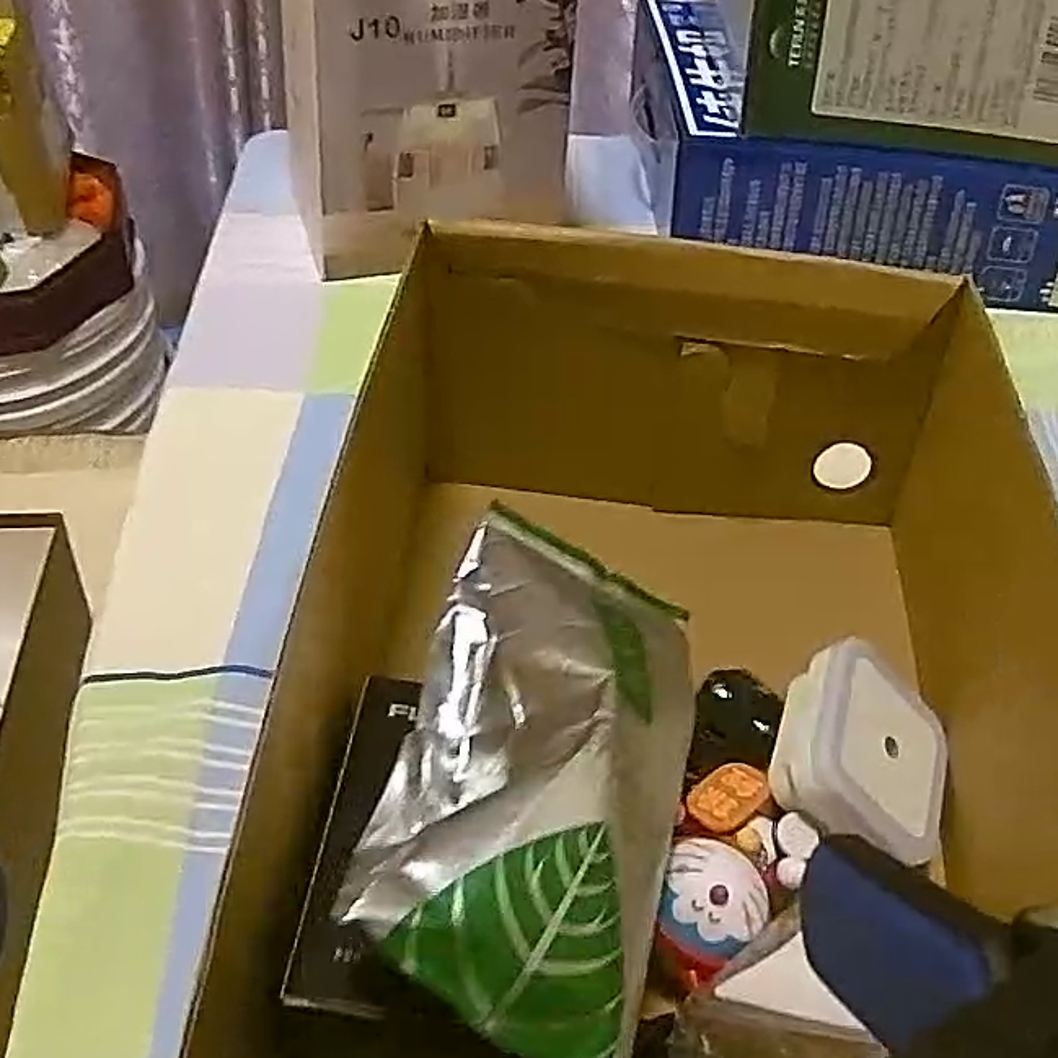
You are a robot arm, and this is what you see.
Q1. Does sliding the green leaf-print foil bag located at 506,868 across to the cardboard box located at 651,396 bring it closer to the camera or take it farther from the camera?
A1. farther

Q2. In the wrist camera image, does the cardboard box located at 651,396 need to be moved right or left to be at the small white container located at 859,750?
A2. right

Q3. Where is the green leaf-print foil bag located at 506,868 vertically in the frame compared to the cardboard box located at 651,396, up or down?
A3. down

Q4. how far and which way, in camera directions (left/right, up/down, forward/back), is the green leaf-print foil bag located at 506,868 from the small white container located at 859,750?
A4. left: 119 mm / down: 10 mm / back: 87 mm

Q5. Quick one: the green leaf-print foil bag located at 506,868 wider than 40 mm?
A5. yes

